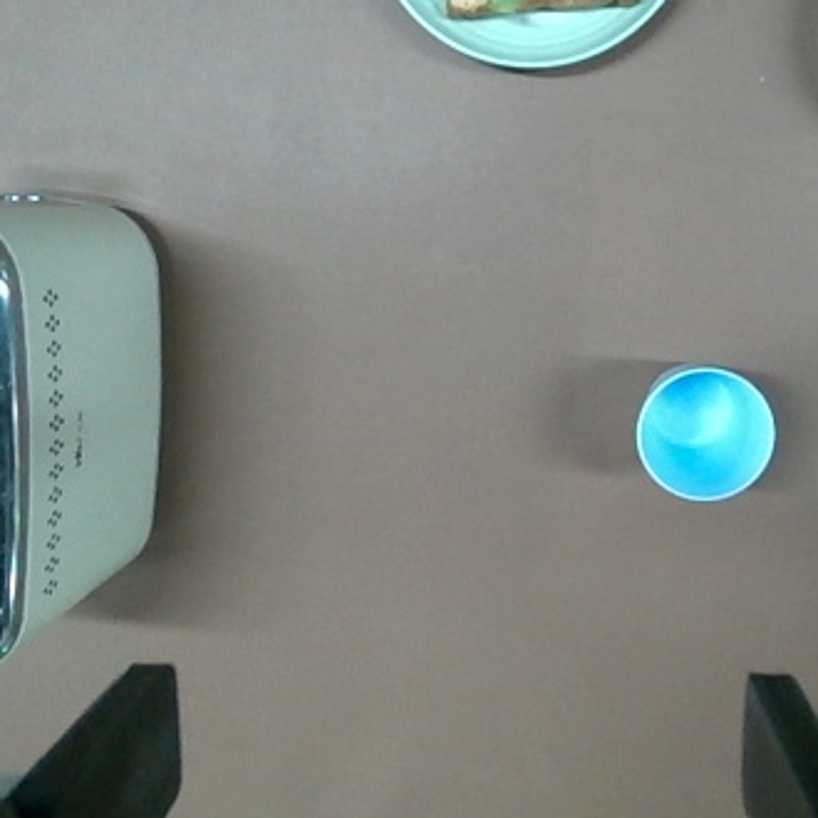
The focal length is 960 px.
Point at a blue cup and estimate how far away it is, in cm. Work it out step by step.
Position in the image: (705, 425)
Opposite edges: (638, 432), (774, 432)
Apparent size = 774 - 638 = 136 px
True size ~ 8.4 cm
Depth = focal length * true size / apparent size = 960 * 8.4 / 136 = 59.3 cm
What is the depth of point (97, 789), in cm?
12.3
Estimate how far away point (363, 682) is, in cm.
67.3
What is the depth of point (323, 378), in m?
0.64
